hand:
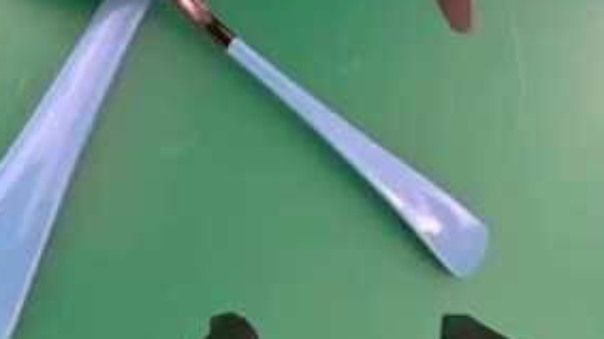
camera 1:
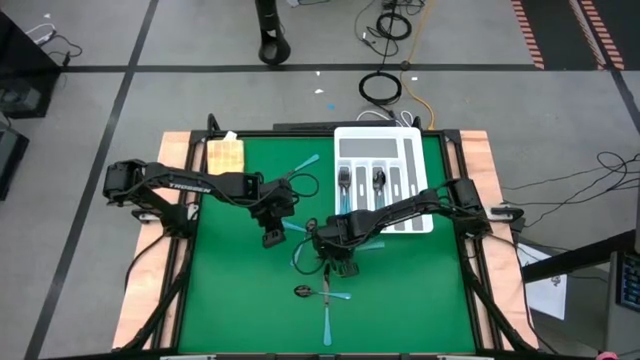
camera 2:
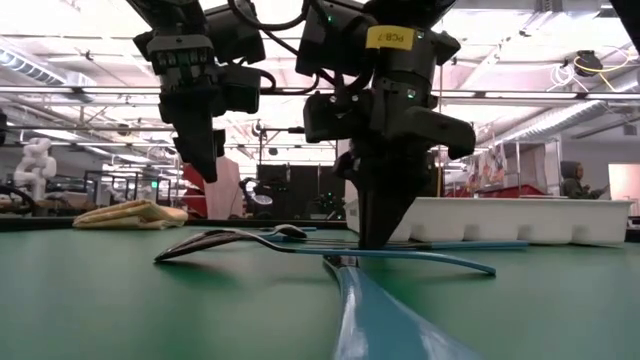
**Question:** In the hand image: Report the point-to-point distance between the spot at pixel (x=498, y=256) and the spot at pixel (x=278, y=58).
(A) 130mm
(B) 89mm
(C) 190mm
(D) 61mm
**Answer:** (B) 89mm

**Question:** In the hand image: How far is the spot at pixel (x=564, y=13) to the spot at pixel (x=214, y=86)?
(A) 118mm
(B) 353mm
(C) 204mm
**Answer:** (A) 118mm

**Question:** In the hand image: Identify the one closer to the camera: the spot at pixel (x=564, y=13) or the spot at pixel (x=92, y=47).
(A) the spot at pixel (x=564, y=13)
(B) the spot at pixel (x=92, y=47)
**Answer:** (B) the spot at pixel (x=92, y=47)

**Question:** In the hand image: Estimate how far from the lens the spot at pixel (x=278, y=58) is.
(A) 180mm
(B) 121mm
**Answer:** (A) 180mm

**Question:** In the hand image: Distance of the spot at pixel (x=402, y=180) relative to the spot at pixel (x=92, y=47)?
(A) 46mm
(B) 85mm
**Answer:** (B) 85mm

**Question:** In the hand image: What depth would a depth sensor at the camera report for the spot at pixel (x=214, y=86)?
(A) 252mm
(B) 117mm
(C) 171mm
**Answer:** (C) 171mm

